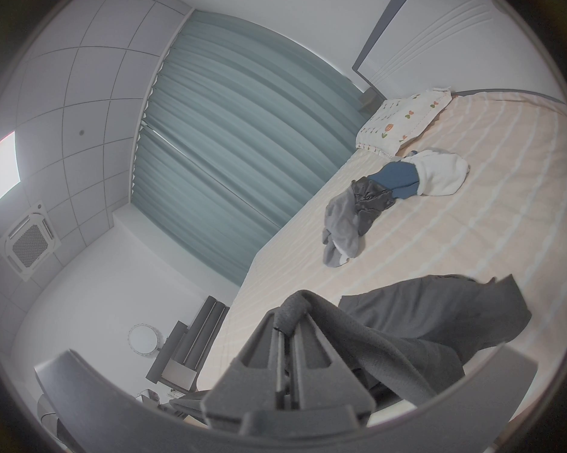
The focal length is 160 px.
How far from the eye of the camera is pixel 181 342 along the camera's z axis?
1.635 meters

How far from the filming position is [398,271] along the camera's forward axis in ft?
0.943

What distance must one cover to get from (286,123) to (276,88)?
367 mm

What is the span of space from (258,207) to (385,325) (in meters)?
1.770

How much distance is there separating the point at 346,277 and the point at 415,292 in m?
0.211

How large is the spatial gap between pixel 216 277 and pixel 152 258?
1224 mm

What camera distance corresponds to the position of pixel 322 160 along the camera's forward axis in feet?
4.818

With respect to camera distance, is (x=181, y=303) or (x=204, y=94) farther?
(x=181, y=303)

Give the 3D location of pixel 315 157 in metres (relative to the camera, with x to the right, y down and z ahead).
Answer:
(0.322, -0.688, 1.461)

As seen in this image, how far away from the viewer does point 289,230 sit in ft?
4.127

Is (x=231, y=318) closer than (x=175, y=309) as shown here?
Yes

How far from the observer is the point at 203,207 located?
2021 mm

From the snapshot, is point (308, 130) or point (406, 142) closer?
point (406, 142)

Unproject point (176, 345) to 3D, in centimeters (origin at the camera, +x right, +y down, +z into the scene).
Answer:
(-150.5, 166.5, 157.6)

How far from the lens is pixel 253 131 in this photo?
55.86 inches

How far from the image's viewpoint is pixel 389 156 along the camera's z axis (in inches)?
21.46

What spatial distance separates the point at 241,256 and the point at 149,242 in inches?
67.95

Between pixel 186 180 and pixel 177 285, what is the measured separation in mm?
1833

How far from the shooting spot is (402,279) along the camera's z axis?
26.6 cm

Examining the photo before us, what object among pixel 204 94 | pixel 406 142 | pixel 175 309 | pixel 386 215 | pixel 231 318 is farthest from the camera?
pixel 175 309

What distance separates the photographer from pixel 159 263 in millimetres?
2225

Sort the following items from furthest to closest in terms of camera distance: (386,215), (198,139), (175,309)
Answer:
1. (175,309)
2. (198,139)
3. (386,215)

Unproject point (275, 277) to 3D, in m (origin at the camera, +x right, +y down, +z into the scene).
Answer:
(-0.045, 0.289, 0.863)
